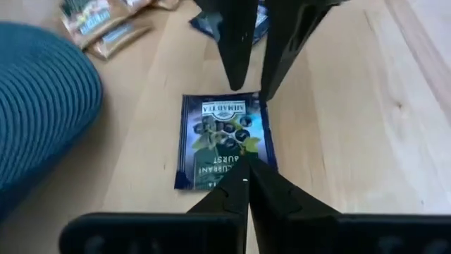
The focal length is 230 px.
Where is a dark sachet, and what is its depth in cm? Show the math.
Location: (224, 125)
Opposite edges: (180, 143), (271, 139)
Size in pixels = sqrt((271 - 180)**2 + (143 - 139)**2) = 91 px
Real size ~ 6.6 cm
Depth = focal length * real size / size in pixels = 230 * 6.6 / 91 = 16.7 cm
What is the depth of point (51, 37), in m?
0.224
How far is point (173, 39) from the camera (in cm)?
22.7
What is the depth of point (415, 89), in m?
0.182
